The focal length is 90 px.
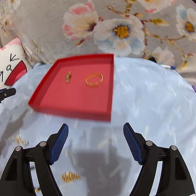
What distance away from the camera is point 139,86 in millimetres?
278

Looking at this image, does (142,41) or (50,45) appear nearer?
(142,41)

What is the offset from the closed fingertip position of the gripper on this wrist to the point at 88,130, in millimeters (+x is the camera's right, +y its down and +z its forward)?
(-21, 35, 80)

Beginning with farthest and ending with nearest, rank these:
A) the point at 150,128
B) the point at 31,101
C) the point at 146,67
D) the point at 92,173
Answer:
the point at 146,67 → the point at 31,101 → the point at 150,128 → the point at 92,173

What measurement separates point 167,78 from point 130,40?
215 millimetres

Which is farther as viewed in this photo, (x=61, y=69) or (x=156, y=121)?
(x=61, y=69)

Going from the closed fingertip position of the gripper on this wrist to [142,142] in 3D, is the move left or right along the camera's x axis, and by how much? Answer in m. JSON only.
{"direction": "right", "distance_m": 0.043}

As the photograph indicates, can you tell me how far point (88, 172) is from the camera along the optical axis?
140mm

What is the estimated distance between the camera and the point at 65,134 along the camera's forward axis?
0.317 feet

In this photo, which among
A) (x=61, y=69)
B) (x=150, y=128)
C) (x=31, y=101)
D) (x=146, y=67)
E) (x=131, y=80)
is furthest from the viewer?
(x=61, y=69)

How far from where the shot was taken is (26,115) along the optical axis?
24.9cm

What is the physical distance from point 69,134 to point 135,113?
0.172 m

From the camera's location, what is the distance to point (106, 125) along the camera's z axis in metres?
0.212

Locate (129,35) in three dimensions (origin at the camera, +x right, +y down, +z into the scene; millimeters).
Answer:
(128, -256, 304)

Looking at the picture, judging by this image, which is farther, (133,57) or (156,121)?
(133,57)

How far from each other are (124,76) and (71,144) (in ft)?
0.869

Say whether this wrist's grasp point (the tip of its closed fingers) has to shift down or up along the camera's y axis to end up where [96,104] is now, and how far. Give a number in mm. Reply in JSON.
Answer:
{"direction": "up", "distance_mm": 24}

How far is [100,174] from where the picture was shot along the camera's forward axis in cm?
13.7

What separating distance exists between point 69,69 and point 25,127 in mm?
285

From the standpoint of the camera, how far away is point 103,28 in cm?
30.4

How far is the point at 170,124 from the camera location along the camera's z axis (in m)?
0.191

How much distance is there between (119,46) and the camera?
0.363 m

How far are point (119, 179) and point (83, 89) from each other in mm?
262

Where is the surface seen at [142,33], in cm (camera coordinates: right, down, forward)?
(17.5, -26.0, 27.4)

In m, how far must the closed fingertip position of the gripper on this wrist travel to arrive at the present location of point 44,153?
0.082

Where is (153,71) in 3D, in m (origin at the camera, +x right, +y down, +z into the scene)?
(0.212, -0.103, 0.299)

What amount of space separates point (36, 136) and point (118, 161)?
0.214 metres
